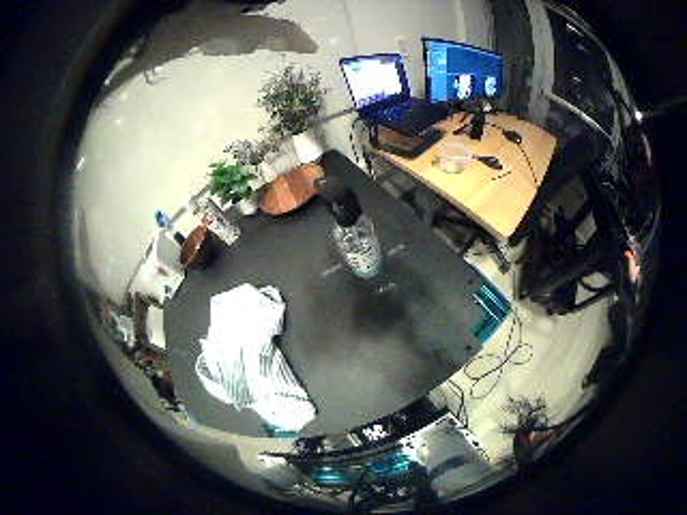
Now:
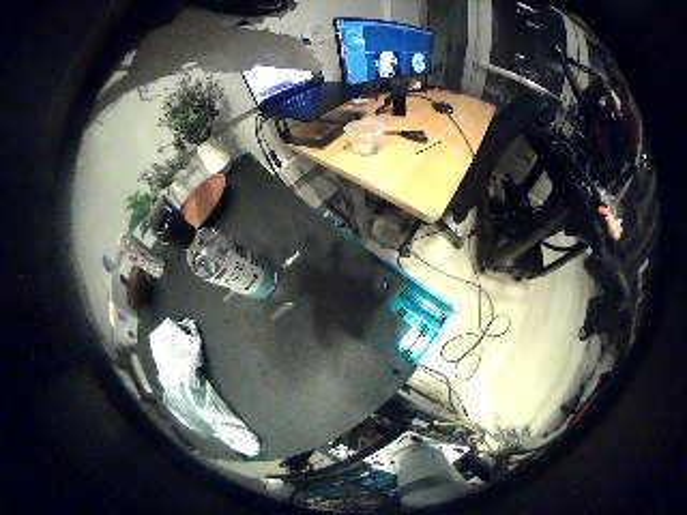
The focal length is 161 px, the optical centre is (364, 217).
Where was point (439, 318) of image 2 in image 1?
[500, 314]
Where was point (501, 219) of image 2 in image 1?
[548, 251]
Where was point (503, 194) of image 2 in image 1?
[554, 227]
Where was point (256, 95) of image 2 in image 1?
[357, 101]
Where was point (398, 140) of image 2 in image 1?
[477, 164]
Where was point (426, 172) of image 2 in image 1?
[501, 197]
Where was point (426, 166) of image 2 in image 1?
[500, 191]
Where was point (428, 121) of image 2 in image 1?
[500, 148]
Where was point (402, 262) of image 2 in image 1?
hidden
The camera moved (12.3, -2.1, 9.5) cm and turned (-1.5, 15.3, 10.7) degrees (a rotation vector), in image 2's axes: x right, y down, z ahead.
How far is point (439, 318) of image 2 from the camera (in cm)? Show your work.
Same point in image 1: (500, 314)
Lens distortion: too large to triangulate
Depth by eye ≈ 21.6 cm
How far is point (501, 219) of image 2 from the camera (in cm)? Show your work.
Same point in image 1: (548, 251)
Lens distortion: too large to triangulate
Depth by eye ≈ 93.1 cm
